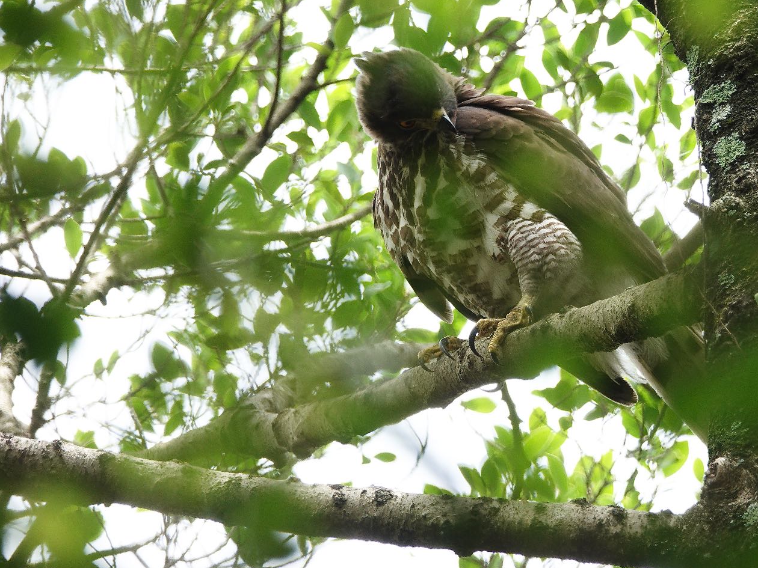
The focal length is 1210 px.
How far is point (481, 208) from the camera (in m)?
1.264
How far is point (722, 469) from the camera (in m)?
0.738
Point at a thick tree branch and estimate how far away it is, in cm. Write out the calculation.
Pixel: (466, 372)
Edges: (151, 455), (698, 293)
Size in pixels = √((698 − 151)² + (455 − 293)²) = 570 px
Actual size ≈ 45.5 cm
Distance from the camera = focal length × actual size ÷ size in pixels = 1210 × 45.5 ÷ 570 = 96.6 cm
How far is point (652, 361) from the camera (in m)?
1.284
